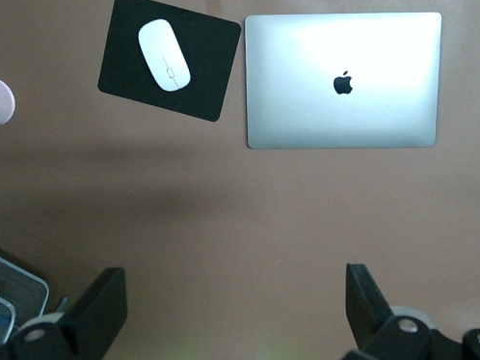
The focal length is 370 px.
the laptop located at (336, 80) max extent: 11.9 in.
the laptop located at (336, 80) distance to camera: 23.2 in.
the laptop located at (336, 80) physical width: 8.2 in.
